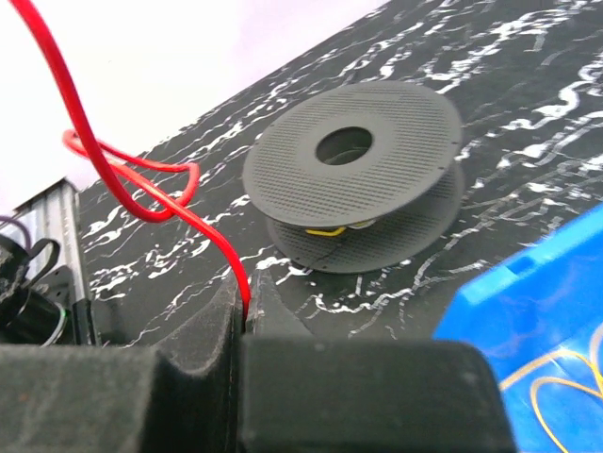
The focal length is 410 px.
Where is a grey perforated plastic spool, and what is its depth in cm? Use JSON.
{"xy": [363, 250], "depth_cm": 36.7}
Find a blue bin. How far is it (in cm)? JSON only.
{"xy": [591, 277], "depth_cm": 21.7}
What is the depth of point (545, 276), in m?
0.195
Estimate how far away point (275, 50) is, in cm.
69.4
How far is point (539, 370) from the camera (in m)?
0.254
